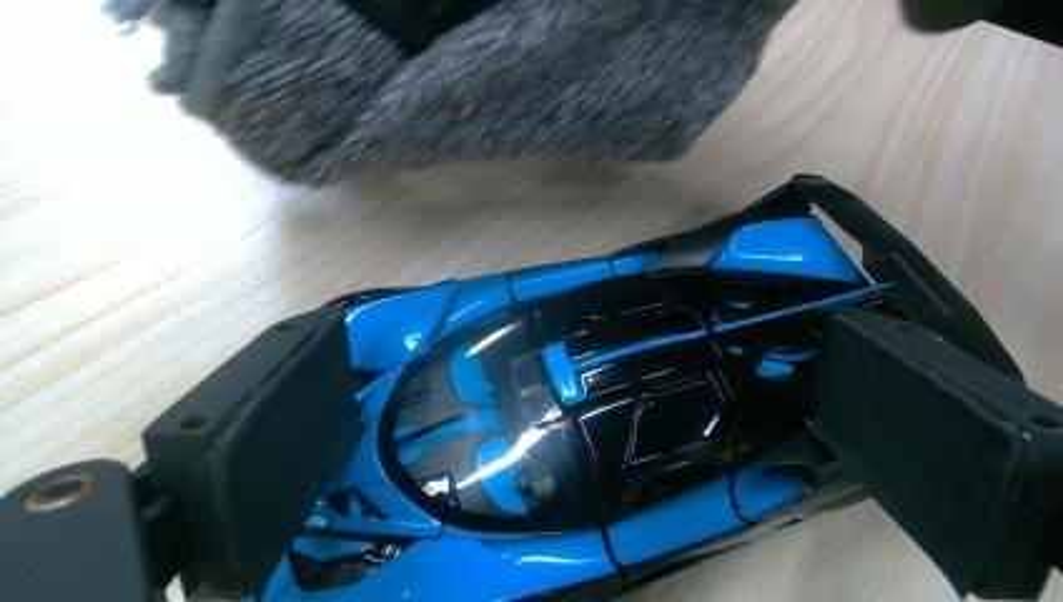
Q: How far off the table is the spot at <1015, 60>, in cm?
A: 0.0 cm
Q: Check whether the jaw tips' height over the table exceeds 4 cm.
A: Nope
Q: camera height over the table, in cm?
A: 11.2 cm
